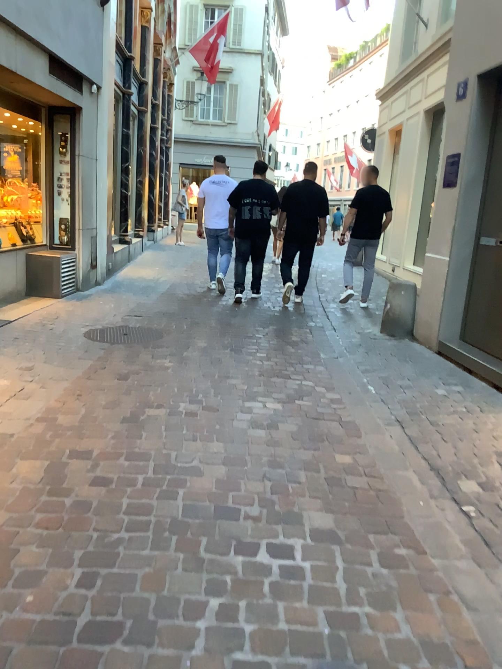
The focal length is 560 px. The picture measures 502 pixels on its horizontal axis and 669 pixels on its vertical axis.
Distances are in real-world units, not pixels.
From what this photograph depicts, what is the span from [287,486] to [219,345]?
234cm

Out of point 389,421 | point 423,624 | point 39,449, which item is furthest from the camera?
point 389,421

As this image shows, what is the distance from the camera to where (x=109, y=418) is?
3.13 meters

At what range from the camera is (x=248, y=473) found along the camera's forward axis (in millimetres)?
2602

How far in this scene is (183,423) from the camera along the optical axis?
3.12 meters

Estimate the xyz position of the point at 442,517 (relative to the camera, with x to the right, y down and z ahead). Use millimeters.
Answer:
(803, 797, 2330)

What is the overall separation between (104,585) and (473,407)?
9.15 ft

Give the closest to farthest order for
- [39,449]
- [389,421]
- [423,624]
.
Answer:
[423,624] → [39,449] → [389,421]

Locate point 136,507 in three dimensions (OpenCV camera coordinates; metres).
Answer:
(-0.46, 0.73, 2.25)

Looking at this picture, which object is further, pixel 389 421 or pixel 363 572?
pixel 389 421

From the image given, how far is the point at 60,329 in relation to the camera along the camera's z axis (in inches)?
196

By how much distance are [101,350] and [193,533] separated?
8.52 ft

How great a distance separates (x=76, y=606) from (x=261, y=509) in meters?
0.85

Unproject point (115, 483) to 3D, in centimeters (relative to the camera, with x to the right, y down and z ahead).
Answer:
(-59, 68, 242)

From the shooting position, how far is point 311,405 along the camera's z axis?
363 cm

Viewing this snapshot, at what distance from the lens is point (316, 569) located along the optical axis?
1933mm

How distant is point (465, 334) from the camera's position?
461 cm

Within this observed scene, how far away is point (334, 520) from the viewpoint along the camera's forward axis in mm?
2266

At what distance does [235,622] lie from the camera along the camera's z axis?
1673mm

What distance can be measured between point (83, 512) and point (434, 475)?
5.40ft

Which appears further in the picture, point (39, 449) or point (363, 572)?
point (39, 449)

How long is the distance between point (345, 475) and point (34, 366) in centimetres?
245
